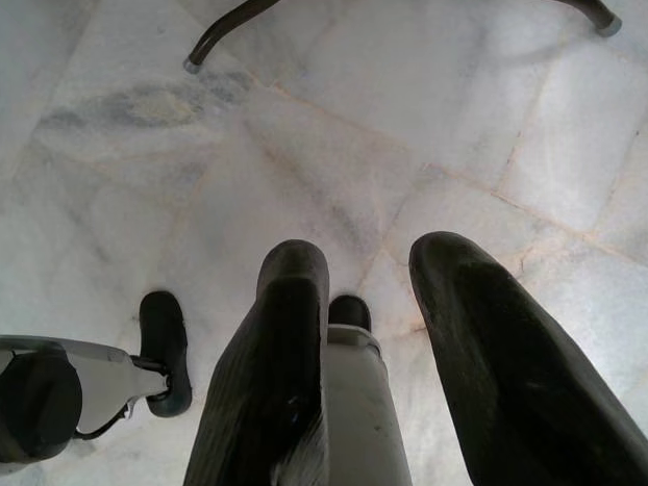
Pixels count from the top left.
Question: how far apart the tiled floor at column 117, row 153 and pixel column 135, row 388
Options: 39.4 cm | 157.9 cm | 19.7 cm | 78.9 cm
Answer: 39.4 cm

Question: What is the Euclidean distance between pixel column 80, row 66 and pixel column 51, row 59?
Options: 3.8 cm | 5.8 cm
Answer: 5.8 cm

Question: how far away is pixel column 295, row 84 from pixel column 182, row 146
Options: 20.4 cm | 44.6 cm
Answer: 20.4 cm

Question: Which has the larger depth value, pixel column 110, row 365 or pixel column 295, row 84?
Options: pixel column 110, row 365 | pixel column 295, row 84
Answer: pixel column 295, row 84

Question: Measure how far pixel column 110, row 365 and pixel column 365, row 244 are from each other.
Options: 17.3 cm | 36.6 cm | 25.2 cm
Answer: 36.6 cm

